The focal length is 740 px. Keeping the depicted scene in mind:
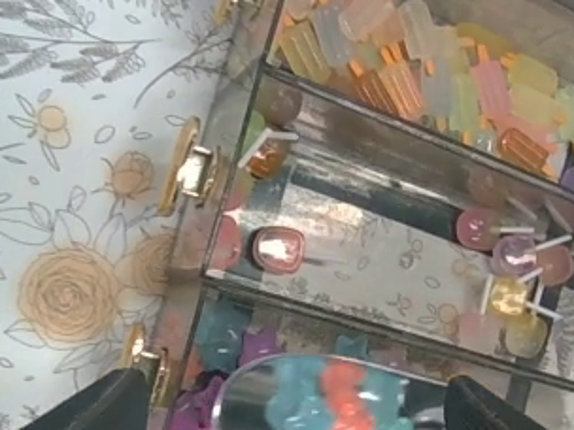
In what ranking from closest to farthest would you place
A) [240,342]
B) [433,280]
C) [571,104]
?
[240,342] → [433,280] → [571,104]

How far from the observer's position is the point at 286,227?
329mm

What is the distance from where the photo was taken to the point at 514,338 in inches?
14.49

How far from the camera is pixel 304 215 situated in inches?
13.39

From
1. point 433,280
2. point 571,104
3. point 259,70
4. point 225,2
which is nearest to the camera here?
point 259,70

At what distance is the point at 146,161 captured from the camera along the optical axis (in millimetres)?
317

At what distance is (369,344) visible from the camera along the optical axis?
341mm

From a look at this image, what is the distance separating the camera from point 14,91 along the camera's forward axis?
30.1cm

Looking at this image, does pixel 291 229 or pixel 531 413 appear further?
pixel 531 413

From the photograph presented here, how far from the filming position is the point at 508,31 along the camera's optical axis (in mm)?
362

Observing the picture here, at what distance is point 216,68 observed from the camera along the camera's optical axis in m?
0.331

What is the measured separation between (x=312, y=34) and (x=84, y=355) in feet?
0.554

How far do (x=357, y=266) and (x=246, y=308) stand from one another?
0.058 m

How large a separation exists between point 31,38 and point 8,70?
0.016 metres

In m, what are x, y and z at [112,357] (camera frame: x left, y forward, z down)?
(0.073, 0.305, 0.059)

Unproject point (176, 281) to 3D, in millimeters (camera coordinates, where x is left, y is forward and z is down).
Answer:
(43, 292, 27)

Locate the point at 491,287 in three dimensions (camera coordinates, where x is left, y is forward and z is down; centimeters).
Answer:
(-10.2, 36.6, 3.6)

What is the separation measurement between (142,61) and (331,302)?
0.134 meters

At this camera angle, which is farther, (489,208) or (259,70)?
(489,208)

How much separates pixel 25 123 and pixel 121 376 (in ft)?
0.627

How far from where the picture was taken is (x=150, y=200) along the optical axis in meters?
0.316

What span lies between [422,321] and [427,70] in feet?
0.390

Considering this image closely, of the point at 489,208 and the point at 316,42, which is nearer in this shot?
the point at 316,42
